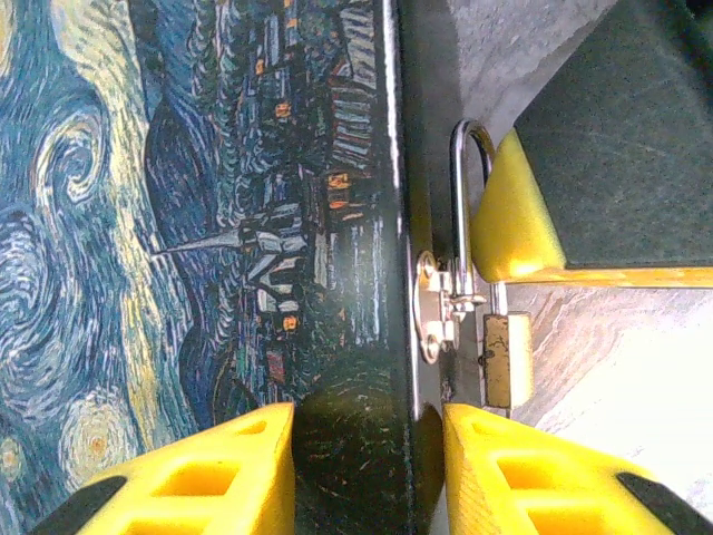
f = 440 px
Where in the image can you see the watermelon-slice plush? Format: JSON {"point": null}
What's the distance from my viewpoint to the spot at pixel column 241, row 61 in centimeters? Format: JSON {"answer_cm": 10.0}
Point to a blue painted tin, then give the depth in centimeters. Format: JSON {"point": [167, 223], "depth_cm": 11.3}
